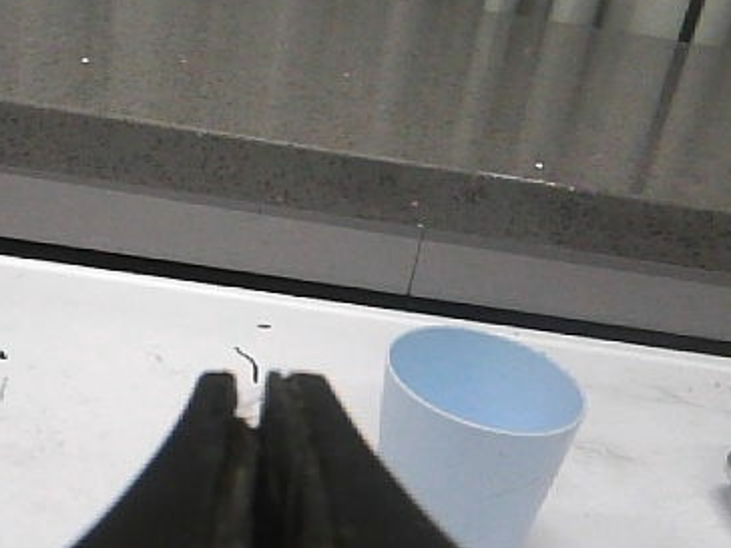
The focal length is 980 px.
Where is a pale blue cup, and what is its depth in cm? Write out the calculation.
Pixel: (497, 458)
Endpoints: (381, 398), (552, 480)
Size in the image = sqrt((552 - 381)^2 + (480 - 398)^2) = 190 px
Physical size ≈ 6.8 cm
Distance = focal length * physical size / size in the image = 980 * 6.8 / 190 = 35.1 cm
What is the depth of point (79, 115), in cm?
56.0
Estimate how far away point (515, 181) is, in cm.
57.1
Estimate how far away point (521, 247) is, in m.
0.594
